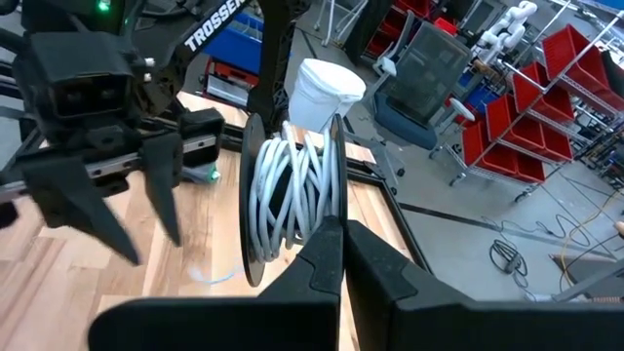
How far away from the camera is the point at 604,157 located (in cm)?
499.7

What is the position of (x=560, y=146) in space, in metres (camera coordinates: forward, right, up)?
(3.170, 2.501, 0.310)

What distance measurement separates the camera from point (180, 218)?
1.679 feet

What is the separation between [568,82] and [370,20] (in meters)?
2.511

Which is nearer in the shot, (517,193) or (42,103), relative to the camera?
(42,103)

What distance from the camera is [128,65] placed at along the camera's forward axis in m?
0.211

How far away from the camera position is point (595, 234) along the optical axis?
384.0 cm

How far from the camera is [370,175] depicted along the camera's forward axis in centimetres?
87.1

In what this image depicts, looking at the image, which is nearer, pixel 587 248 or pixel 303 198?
pixel 303 198

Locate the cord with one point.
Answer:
(293, 199)

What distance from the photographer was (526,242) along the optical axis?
2.975 metres

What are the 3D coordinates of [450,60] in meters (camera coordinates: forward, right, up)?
(2.268, 0.992, 0.841)

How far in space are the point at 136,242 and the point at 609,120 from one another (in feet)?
13.785

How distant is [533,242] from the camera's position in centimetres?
304.4

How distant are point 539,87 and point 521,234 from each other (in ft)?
4.568

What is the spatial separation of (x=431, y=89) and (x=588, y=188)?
4472mm

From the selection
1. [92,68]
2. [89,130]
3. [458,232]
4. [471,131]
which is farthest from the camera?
[471,131]

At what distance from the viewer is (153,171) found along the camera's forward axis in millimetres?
227
